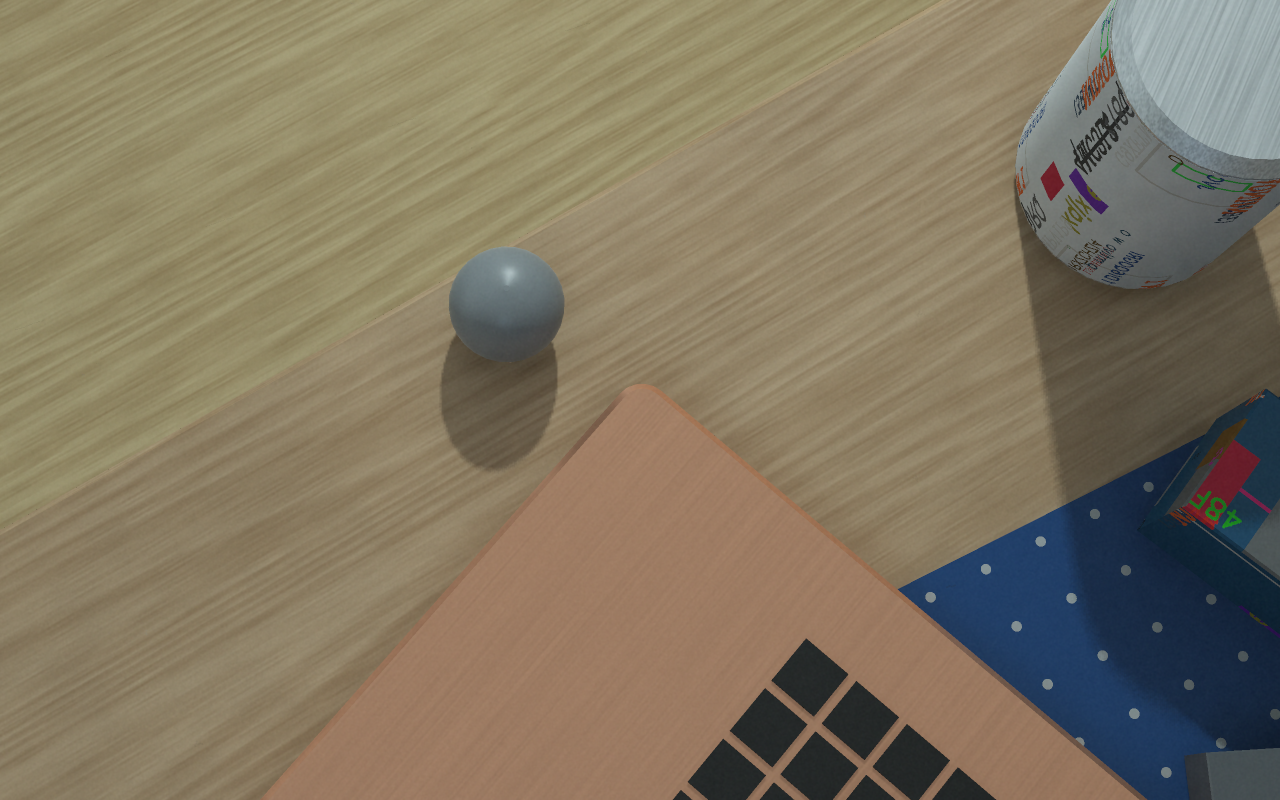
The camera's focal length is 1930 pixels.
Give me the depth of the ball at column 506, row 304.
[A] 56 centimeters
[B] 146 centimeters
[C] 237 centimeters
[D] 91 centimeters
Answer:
[A]
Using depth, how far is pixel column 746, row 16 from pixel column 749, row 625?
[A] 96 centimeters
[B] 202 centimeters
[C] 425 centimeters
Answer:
[A]
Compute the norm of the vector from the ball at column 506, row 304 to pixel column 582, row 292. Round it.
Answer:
4 centimeters
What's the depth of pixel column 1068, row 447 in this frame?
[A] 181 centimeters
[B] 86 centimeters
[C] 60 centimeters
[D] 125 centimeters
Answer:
[C]
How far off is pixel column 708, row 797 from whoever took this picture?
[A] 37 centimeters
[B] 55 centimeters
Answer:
[B]
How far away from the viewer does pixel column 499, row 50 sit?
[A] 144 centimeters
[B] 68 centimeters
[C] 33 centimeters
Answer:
[A]
